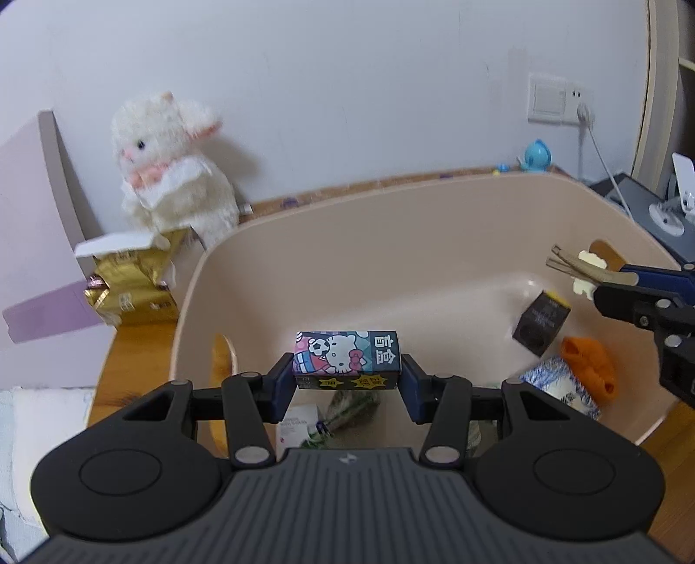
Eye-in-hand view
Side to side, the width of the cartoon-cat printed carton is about 3 centimetres.
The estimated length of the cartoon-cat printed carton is 5 centimetres.
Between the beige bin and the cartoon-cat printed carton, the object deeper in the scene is the beige bin.
